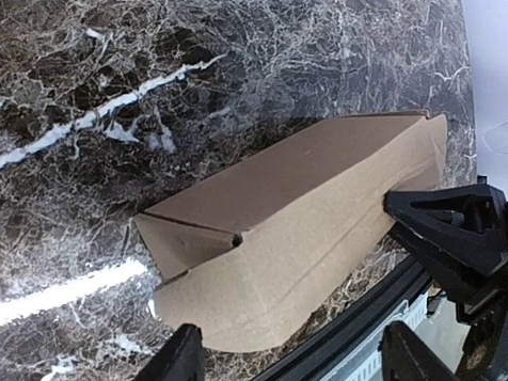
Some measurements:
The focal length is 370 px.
[request] In gripper-forward terms, how far away is the box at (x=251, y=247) from the tips?
[A] 2.8 centimeters
[B] 1.8 centimeters
[C] 4.5 centimeters
[reply] C
[request] Which way should I jog the tool to line it up with the box, left or right?
[A] left
[B] right
[reply] A
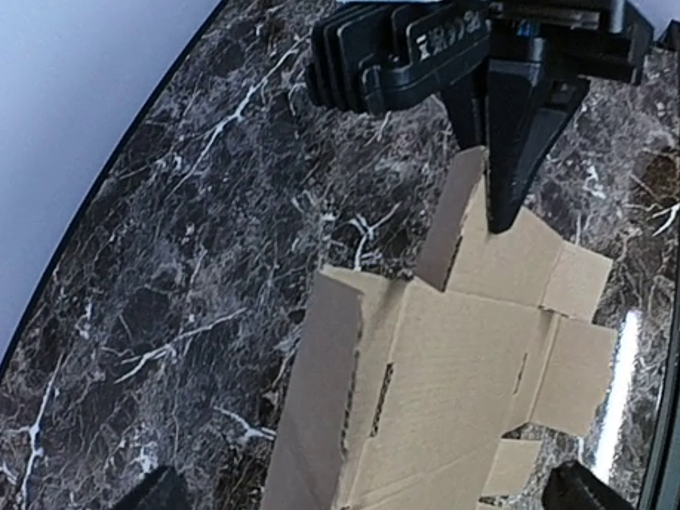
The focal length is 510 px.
[request] In gripper-forward terms, how far away is the box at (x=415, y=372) from the tips?
[A] 6.1 centimeters
[B] 9.1 centimeters
[C] 2.7 centimeters
[D] 4.0 centimeters
[reply] B
[request] Which way should I jog the tool to line it up with the box, left or right?
[A] right
[B] left
[reply] A
